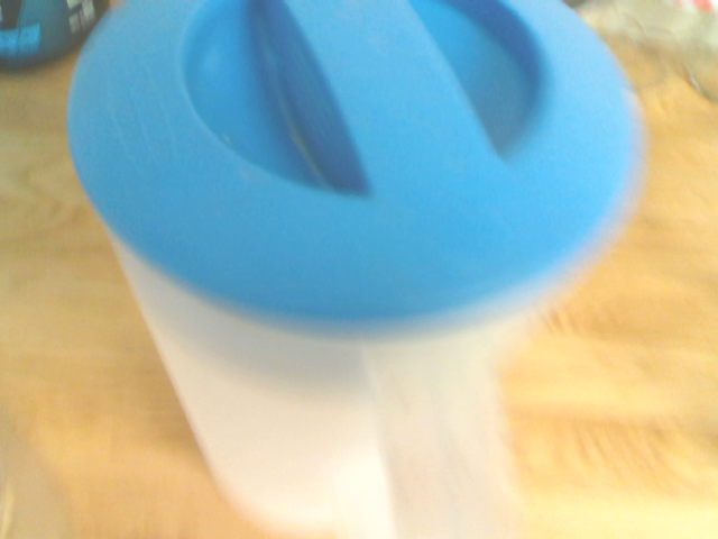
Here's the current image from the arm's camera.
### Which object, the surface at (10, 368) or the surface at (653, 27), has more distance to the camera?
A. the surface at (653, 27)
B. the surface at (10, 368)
A

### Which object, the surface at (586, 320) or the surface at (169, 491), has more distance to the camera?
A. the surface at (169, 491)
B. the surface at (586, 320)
B

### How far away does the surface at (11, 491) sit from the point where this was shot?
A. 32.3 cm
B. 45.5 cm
A

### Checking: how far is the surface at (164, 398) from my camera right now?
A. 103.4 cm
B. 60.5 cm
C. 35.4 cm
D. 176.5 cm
C

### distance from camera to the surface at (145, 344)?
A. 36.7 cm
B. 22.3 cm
A

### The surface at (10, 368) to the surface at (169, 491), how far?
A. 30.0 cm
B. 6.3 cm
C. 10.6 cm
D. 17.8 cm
C

